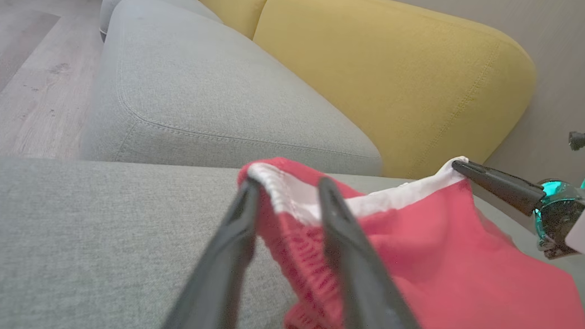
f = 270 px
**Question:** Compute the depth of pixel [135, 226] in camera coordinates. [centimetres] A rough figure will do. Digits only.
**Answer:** 15

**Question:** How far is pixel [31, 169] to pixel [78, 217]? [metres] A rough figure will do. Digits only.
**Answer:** 0.06

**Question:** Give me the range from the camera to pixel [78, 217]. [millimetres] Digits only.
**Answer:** 142

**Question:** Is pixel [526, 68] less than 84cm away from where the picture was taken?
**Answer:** yes

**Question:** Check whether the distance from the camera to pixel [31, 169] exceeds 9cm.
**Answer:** yes

